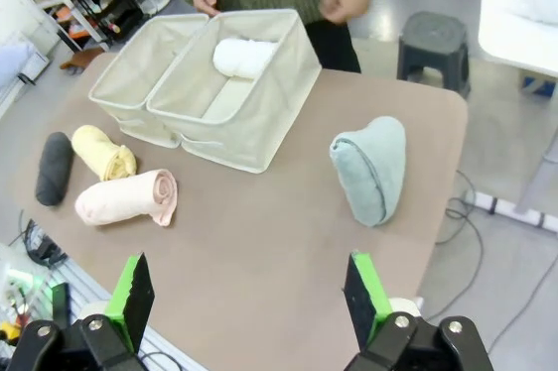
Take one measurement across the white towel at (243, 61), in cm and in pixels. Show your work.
Real size ≈ 8.1 cm
Edges: (241, 77), (246, 39)
Size in the image = √((246 − 241)² + (77 − 39)²) = 38 px
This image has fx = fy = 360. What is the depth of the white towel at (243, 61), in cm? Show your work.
Distance = focal length × real size / size in the image = 360 × 8.1 / 38 = 76.7 cm
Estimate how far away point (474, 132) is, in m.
1.417
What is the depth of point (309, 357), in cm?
44.9
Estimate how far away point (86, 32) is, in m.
3.151
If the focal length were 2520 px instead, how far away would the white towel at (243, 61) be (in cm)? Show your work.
Distance = focal length × real size / size in the image = 2520 × 8.1 / 38 = 537.2 cm
